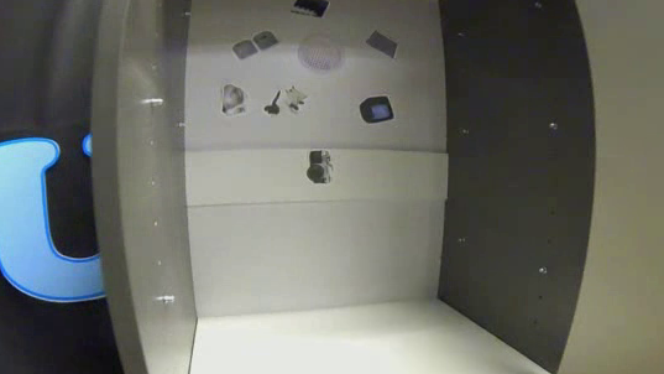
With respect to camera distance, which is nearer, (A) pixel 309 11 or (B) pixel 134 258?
(B) pixel 134 258

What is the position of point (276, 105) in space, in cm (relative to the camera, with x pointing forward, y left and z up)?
(51.6, 7.1, 12.5)

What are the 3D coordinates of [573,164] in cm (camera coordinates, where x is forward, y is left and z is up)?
(32.9, -22.8, 3.8)

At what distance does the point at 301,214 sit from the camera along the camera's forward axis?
51.8 cm

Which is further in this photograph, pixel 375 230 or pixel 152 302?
pixel 375 230

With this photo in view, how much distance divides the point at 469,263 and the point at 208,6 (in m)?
0.543

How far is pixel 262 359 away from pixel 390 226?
27.7 centimetres

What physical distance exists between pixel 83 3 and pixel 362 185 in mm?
623

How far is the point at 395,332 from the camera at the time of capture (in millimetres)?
447

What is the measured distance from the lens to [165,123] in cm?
33.6

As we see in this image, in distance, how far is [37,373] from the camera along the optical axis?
489 millimetres

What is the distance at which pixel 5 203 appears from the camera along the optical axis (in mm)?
486

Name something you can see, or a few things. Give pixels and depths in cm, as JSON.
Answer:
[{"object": "grey cabinet", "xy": [144, 192], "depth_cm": 25.0}]

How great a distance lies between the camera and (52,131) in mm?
529

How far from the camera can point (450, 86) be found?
55.3 cm

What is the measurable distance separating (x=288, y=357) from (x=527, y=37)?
0.484 metres

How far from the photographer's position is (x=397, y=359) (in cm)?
37.3

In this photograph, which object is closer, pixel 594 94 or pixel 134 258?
pixel 134 258
